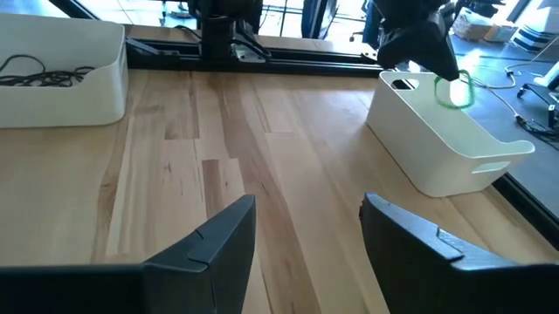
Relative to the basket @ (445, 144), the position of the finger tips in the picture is lower.
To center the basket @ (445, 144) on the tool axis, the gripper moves 17.4 cm right and 4.4 cm down.
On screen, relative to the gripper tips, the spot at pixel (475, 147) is higher.
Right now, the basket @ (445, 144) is 27.9 cm from the gripper tips.
